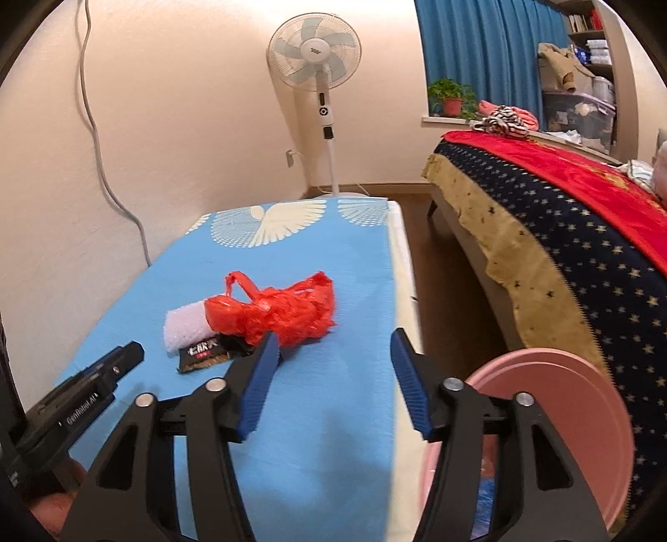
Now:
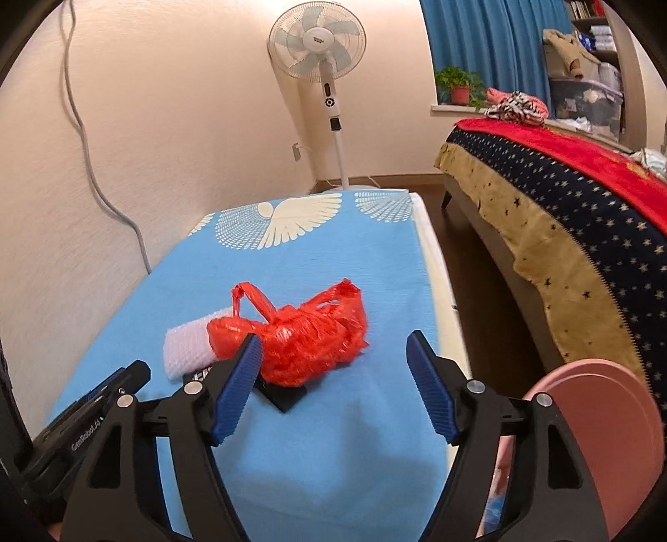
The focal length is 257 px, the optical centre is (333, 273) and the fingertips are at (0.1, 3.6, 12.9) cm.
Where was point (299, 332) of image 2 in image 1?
[277, 305]
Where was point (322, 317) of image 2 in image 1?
[297, 298]
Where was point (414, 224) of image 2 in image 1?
[387, 228]
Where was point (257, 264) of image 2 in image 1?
[247, 259]
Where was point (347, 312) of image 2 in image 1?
[319, 297]
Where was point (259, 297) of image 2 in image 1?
[248, 282]
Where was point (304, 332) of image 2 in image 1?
[281, 306]
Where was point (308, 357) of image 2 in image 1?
[283, 324]
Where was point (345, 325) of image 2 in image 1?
[316, 306]
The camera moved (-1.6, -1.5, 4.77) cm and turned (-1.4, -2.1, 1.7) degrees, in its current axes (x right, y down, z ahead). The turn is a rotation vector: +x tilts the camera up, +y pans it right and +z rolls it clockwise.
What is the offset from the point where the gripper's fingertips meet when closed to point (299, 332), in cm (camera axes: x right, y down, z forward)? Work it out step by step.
In image 1: (277, 305)
Lens distortion: small
With the camera's turn undone = (277, 305) rotated by (1.4, 2.1, -1.7) degrees = (288, 300)
Shift in y = 300 - 332 = -32 px
Pixels from centre = 300 - 273 = 27 px
Depth = (focal length · move down - pixels from centre · move ahead) / shift = (257 · (-1.5) - 27 · 4.77) / (-32) = (-385.5 - 128.79) / (-32) = -514.29 / (-32) = 16.1 cm
Right of the camera = (x - centre x) · depth / focal length = (299 - 333) · 16.1 / 257 = -2.1 cm
Down from the camera = (y - centre y) · depth / focal length = (332 - 273) · 16.1 / 257 = 3.7 cm
From the fingertips = (right, down, depth) - fingertips = (-2.1, 3.7, 16.1) - (0.1, 3.6, 12.9) = (-2.2, 0.1, 3.2) cm
Is that point where the fingertips would close? no
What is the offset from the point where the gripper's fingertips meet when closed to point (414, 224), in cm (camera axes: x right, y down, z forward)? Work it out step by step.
In image 1: (387, 228)
Lens distortion: too large to triangulate
Estimated depth ≈ 33.8 cm
Right of the camera ≈ 11.3 cm
Down from the camera ≈ -6.8 cm
From the fingertips = (right, down, depth) - fingertips = (11.3, -6.8, 33.8) - (0.1, 3.6, 12.9) = (11.2, -10.4, 20.9) cm
Is that point where the fingertips would close? no
